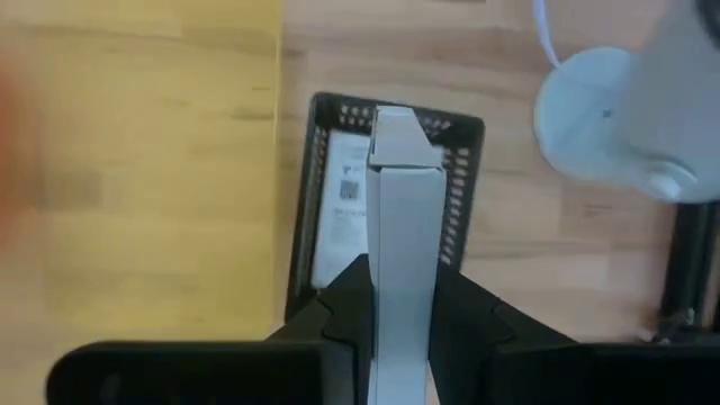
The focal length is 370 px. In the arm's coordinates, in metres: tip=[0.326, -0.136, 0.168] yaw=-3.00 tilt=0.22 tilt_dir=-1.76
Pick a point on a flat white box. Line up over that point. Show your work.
Flat white box: pixel (399, 214)
Spot straight below the gripper: (397, 266)
Offset right in the picture ≈ -0.004 m
Offset up in the picture ≈ 0.022 m
Picture right, in the arm's axes = (cos(yaw), sin(yaw)) = (cos(-3.00), sin(-3.00)) = (-0.990, -0.141)
Picture up, in the arm's axes = (-sin(yaw), cos(yaw)) = (0.141, -0.990)
Move = offset right × picture right + offset up × picture up = -0.004 × (-0.990, -0.141) + 0.022 × (0.141, -0.990) = (0.007, -0.021) m
Goal = tip + move = (0.326, -0.136) + (0.007, -0.021) = (0.333, -0.157) m
Length of the move = √(0.007² + (-0.021)²) = 0.022 m
Lined up already (within 0.02 m)? 0.022 ≥ 0.02, so no
